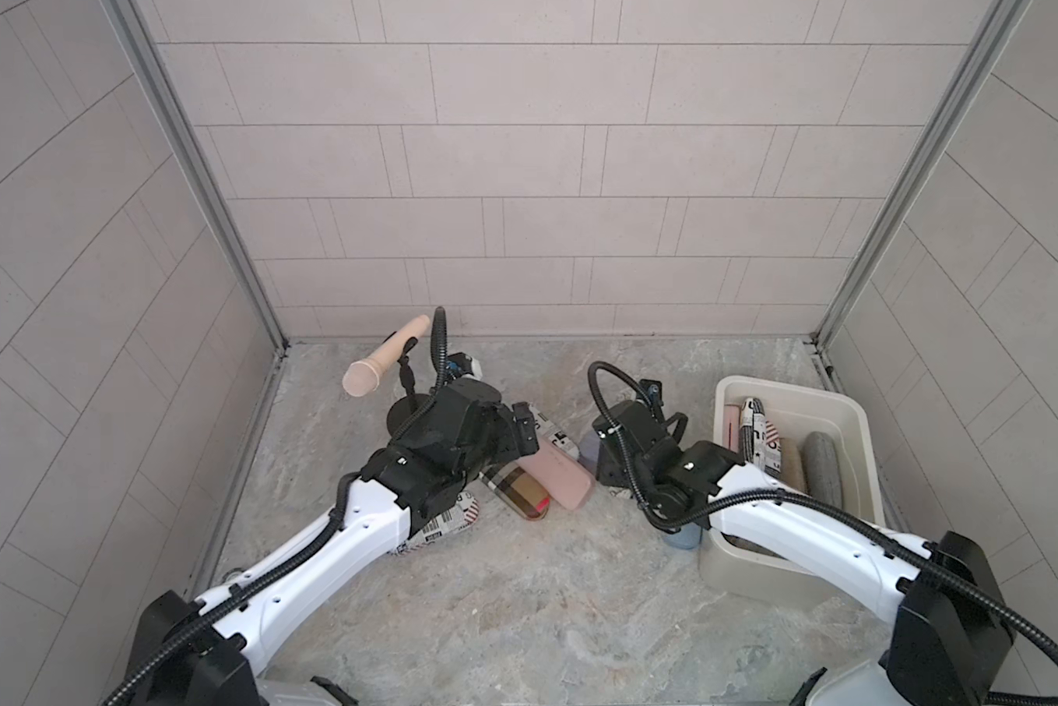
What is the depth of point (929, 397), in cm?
94.8
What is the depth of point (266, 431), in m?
1.070
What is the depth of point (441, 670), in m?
0.806
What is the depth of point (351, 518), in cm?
50.9
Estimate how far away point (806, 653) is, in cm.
82.4
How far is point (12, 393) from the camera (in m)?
0.640
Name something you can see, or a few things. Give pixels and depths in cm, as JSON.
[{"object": "brown plaid glasses case", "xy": [509, 479], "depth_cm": 96.4}, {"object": "beige microphone head", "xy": [362, 376], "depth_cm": 82.4}, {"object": "black microphone stand", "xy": [407, 376], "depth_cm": 98.6}]
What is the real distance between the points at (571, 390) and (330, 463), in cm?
47.3
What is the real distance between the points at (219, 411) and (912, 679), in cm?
105.7
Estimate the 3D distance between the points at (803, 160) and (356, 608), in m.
1.013
